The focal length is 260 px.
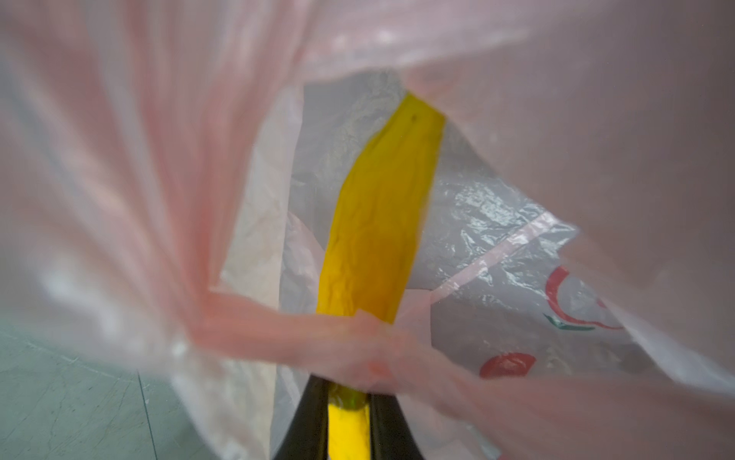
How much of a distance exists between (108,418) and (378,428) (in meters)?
0.56

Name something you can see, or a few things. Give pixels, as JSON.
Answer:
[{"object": "banana", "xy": [378, 223]}]

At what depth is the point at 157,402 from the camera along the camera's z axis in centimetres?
44.6

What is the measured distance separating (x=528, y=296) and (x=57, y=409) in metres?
0.58

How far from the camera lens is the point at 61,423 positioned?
0.36 m

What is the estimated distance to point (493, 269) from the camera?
18.7 centimetres

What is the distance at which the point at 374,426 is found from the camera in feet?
0.20

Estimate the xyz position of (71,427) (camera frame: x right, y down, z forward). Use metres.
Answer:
(-0.401, 0.265, 0.367)

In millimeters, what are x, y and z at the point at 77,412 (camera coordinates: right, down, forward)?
(-393, 245, 368)

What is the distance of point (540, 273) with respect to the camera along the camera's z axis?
16.9cm

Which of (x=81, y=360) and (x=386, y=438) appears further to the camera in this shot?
(x=81, y=360)

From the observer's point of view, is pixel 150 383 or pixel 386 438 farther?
pixel 150 383

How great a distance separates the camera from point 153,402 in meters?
0.44

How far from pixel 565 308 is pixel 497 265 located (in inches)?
1.78

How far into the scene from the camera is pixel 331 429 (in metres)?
0.07

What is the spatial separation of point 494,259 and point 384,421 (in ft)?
0.52

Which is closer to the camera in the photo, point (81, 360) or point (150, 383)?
point (81, 360)

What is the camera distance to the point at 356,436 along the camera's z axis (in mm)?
66
